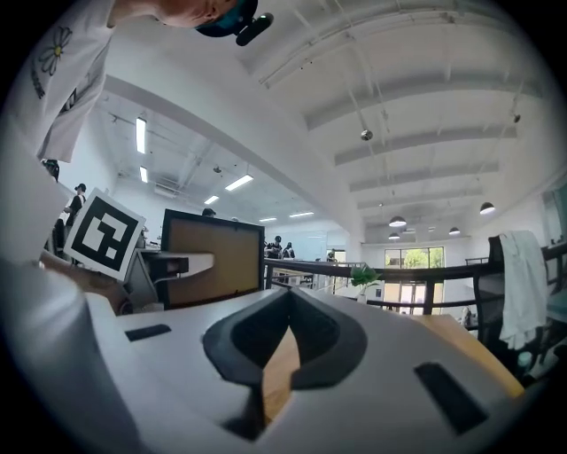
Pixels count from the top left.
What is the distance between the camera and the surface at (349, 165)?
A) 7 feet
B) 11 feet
B
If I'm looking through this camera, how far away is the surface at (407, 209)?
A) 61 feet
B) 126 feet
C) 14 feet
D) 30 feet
C
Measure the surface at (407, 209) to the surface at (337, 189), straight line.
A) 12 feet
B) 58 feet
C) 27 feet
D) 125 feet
A
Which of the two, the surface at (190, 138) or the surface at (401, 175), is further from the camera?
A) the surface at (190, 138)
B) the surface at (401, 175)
B
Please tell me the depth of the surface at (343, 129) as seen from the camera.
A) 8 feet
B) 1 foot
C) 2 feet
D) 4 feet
A
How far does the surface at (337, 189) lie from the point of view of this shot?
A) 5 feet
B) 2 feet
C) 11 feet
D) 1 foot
C
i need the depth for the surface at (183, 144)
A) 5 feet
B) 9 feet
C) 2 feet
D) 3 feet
B
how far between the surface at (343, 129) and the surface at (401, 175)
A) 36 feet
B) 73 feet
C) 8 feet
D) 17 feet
C
